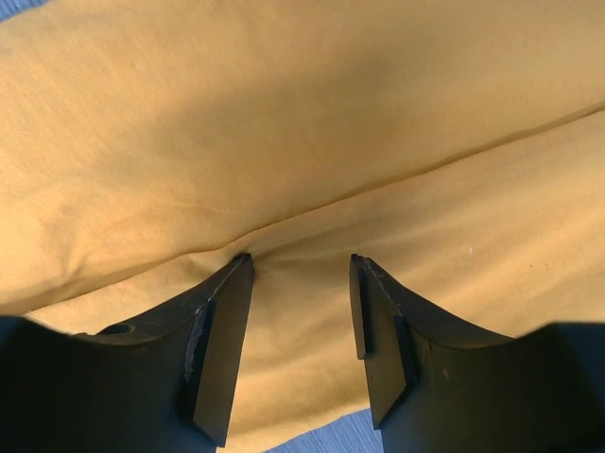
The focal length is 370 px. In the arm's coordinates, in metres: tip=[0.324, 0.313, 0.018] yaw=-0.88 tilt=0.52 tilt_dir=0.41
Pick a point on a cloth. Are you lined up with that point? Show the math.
Cloth: at (423, 137)
Going straight down, the gripper lands at: (295, 266)
Gap right in the picture ≈ 0.050 m
Gap up in the picture ≈ 0.052 m
Picture right, in the arm's axes = (cos(yaw), sin(yaw)) = (cos(-0.88), sin(-0.88)) = (0.637, -0.771)
Picture up, in the arm's axes = (-sin(yaw), cos(yaw)) = (0.771, 0.637)
Move = gap right · picture right + gap up · picture up = 0.050 · (0.637, -0.771) + 0.052 · (0.771, 0.637) = (0.072, -0.005) m
Target = tip + move = (0.324, 0.313) + (0.072, -0.005) = (0.396, 0.308) m
Length of the move = √(0.072² + (-0.005)²) = 0.072 m
Lined up (within 0.02 m)? 0.072 ≥ 0.02, so no
